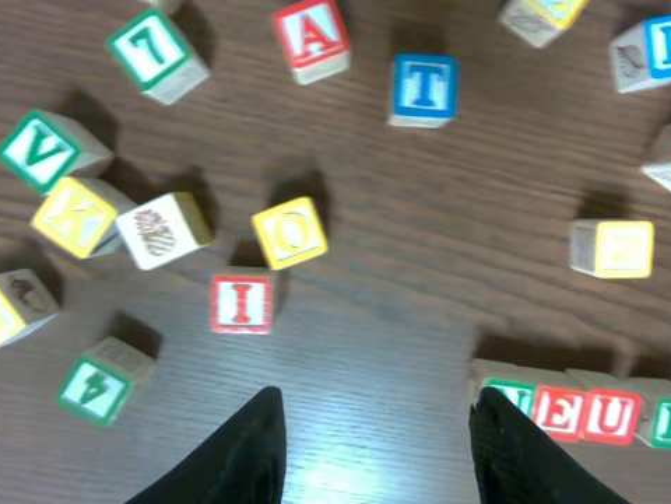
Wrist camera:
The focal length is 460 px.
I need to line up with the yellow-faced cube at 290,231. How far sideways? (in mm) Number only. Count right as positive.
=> -42
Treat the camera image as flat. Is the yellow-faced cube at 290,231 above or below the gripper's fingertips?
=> above
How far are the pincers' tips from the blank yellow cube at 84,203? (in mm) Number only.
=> 195
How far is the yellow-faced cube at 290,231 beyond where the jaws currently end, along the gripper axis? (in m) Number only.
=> 0.138
